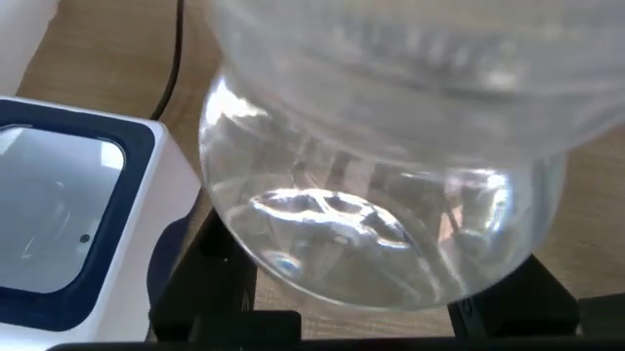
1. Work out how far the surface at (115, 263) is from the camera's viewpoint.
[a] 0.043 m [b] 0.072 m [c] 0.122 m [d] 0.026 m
c
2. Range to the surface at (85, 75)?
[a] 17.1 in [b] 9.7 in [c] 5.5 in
b
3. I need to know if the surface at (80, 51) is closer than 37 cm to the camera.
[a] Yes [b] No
a
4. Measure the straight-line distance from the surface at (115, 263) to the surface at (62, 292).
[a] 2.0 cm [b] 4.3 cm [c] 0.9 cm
a
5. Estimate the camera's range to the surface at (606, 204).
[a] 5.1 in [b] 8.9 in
b
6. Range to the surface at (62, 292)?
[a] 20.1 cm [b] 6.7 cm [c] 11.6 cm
c
